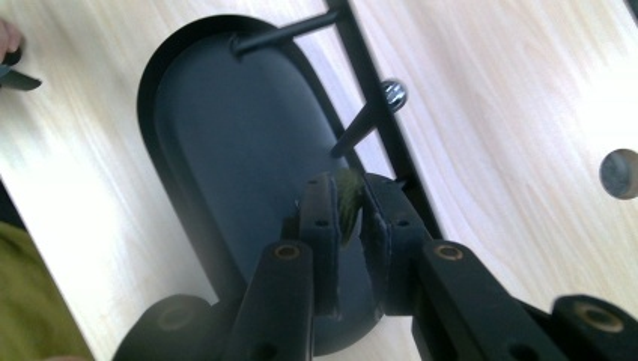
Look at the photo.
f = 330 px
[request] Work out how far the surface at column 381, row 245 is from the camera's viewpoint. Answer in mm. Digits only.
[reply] 77
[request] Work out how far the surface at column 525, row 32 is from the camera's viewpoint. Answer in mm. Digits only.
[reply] 313
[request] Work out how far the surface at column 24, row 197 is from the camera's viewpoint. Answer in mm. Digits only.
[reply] 284
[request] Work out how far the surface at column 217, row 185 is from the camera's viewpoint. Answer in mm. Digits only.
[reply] 294
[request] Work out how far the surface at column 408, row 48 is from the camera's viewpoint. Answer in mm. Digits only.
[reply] 307
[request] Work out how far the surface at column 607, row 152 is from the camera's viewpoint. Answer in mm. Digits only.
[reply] 315
